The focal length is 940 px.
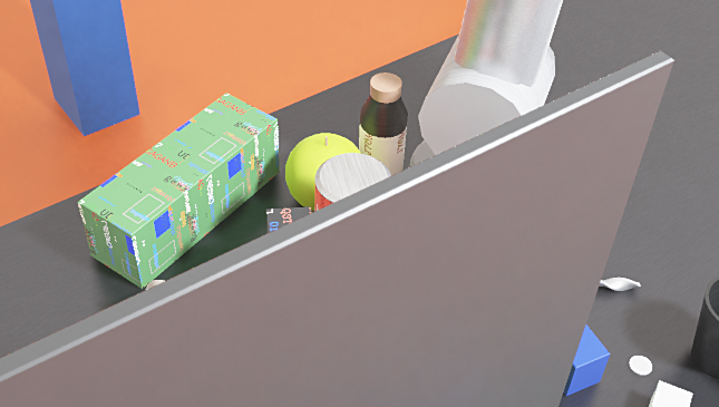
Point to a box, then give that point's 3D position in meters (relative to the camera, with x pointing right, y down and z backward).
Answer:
(181, 189), at (-0.162, -0.013, -0.857)

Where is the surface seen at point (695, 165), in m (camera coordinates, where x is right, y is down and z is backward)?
(0.362, -0.041, -1.013)

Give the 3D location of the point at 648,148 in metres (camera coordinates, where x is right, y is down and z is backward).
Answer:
(0.316, -0.060, -1.030)

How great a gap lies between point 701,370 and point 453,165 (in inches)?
22.59

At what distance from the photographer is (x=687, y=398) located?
2.526 ft

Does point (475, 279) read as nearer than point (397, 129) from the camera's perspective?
Yes

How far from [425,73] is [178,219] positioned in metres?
0.384

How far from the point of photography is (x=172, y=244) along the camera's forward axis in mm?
875

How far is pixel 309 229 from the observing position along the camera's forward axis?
0.316 meters

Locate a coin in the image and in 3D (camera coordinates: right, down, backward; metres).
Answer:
[640, 365], at (0.246, 0.142, -0.823)

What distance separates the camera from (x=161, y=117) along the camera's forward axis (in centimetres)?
218.2

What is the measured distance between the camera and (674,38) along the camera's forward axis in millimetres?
1180

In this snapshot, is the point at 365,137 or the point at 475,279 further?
the point at 365,137

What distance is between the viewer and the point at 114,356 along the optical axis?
294 mm

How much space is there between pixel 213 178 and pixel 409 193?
1.867 feet

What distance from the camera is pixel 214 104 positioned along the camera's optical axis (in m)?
0.943

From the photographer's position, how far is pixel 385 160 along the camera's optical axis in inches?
36.87

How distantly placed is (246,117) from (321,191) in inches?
6.79
